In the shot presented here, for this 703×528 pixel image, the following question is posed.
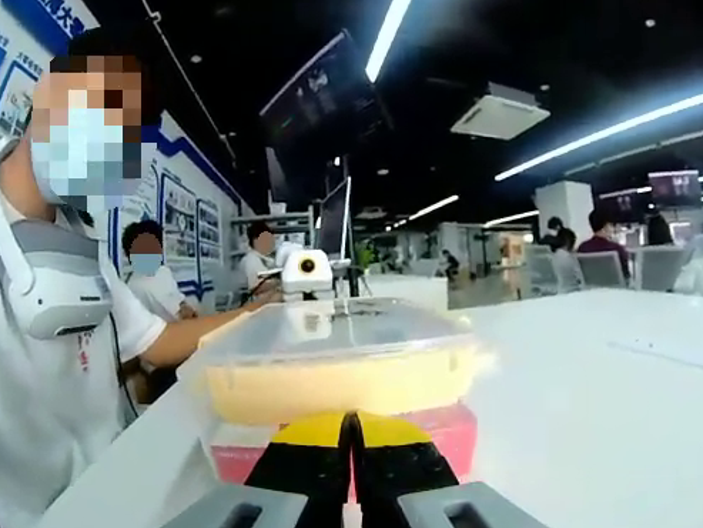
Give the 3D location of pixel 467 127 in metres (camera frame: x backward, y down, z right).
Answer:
(-3.407, -1.764, 1.485)

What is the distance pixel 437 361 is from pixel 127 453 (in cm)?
23.8

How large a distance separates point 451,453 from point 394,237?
16.760 ft

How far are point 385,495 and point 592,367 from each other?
33.5cm

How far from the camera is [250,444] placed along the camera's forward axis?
0.122 m

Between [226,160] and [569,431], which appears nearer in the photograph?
[569,431]

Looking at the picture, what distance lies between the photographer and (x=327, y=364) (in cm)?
12.2

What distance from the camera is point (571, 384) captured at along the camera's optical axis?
22.7 centimetres

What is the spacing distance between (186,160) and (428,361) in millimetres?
3679

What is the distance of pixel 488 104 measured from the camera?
280.9 cm

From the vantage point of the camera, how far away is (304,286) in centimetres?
45.6

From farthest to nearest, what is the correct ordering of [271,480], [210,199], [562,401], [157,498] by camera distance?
[210,199], [562,401], [157,498], [271,480]

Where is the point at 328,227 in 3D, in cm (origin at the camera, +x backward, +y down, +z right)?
(-102.7, -12.5, -7.7)

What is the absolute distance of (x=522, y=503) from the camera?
0.103 meters

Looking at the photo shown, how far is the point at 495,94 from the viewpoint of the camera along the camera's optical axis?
2.638 metres

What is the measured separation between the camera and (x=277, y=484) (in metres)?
0.063

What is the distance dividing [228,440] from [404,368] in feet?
0.314

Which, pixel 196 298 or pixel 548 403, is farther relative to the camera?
pixel 196 298

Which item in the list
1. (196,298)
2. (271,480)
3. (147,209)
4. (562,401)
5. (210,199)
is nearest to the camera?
(271,480)

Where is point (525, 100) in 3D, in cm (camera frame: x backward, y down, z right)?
(-269.7, -191.4, 201.2)

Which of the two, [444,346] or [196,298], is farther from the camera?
[196,298]

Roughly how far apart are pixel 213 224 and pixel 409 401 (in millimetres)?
4521

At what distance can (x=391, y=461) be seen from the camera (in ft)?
0.245
